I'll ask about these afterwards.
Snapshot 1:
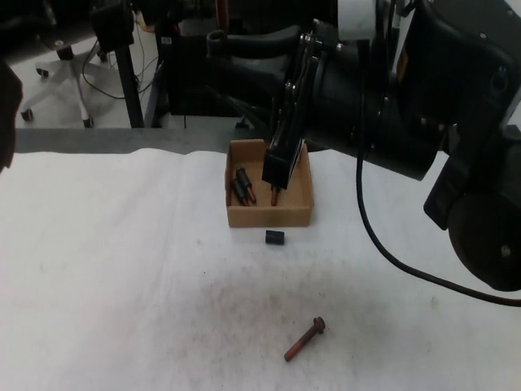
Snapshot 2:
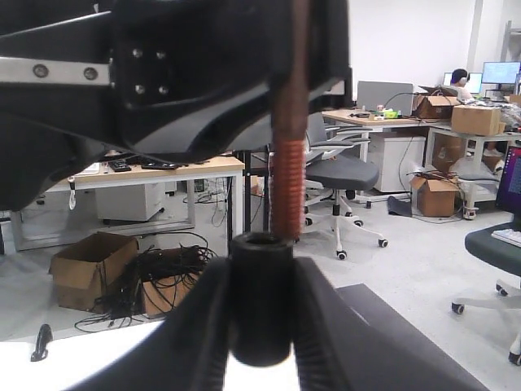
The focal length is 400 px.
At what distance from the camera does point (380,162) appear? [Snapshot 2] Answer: The depth of point (380,162) is 3.41 metres.
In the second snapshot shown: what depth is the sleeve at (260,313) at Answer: Measured from the camera, the sleeve at (260,313) is 0.10 metres away.
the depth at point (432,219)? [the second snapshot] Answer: The depth of point (432,219) is 3.01 metres.
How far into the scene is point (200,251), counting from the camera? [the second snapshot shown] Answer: The distance from the camera to point (200,251) is 2.05 metres.
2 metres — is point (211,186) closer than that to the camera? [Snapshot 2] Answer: no
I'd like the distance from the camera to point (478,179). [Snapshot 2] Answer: Point (478,179) appears at a camera distance of 1.92 metres.
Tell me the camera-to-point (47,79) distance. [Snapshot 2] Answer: The camera sees point (47,79) at a depth of 0.13 metres.
